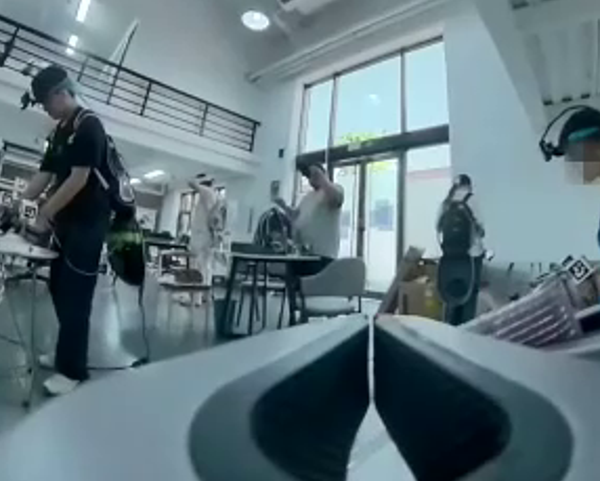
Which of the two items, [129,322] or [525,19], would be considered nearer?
[525,19]

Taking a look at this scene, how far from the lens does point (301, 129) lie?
6.09 m

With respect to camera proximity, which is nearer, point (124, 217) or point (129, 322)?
point (124, 217)

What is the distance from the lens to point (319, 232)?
2668 millimetres

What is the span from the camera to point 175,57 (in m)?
5.45

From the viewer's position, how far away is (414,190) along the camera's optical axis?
452.3 centimetres

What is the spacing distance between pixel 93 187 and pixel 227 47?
5.92 meters

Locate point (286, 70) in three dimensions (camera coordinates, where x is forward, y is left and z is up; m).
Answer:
(5.948, 0.395, 3.443)

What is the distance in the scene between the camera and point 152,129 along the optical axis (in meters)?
5.28

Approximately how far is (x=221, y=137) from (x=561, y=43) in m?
6.01

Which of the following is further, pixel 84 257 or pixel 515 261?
pixel 515 261

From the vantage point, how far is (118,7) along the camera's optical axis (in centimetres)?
448.7

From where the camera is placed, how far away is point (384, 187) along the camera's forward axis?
16.097ft

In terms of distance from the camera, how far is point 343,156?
211.50 inches

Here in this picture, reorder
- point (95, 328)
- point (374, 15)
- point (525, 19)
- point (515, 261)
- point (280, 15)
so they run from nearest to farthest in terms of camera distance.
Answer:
point (525, 19), point (95, 328), point (515, 261), point (374, 15), point (280, 15)

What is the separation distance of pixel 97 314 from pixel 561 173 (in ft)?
16.22

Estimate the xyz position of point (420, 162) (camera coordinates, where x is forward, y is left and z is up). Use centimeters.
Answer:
(445.0, -181.3, 114.3)

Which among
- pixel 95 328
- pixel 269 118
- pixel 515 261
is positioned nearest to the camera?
pixel 95 328

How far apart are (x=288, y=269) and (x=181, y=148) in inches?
164.35

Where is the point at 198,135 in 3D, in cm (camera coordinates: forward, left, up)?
(588.3, 200.5, 192.5)

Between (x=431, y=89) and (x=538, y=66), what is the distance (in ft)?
7.44

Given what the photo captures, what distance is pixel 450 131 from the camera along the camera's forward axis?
12.216 ft

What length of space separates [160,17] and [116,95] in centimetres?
172.6
